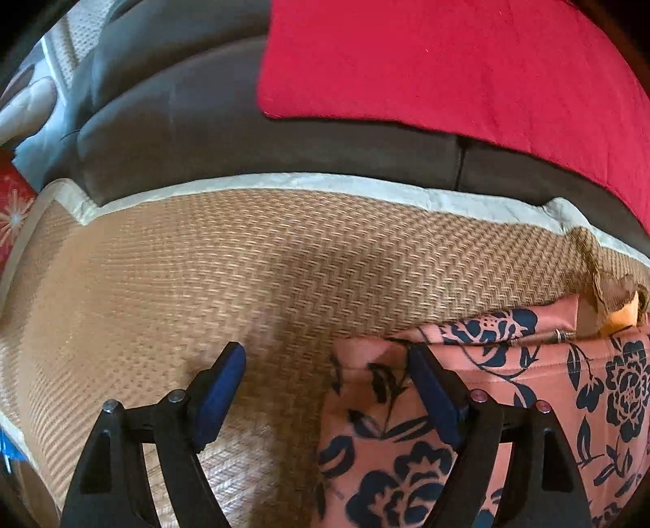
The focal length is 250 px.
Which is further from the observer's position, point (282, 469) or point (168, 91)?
point (168, 91)

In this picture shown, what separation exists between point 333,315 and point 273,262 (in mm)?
54

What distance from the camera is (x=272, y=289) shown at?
15.1cm

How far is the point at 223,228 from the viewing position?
0.186 metres

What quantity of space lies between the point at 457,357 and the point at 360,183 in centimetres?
18.3

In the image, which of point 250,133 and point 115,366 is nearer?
point 115,366

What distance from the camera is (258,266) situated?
161mm

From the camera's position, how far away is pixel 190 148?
243mm

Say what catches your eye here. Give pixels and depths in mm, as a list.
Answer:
- woven straw mat (203, 264): 165 mm
- dark grey cushion (244, 142): 235 mm

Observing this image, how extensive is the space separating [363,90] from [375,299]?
0.190 meters

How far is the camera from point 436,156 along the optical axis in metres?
0.218

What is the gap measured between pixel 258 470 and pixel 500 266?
20.6 cm

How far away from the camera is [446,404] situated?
0.071 m

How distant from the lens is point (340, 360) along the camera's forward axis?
10.9 cm

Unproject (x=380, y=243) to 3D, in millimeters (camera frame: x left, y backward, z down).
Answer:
(-41, -172, -23)

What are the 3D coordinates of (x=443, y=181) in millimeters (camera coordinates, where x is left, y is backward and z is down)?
(-132, -237, -103)

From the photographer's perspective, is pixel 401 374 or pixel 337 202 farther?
pixel 337 202

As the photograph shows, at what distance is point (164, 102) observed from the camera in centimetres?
20.6
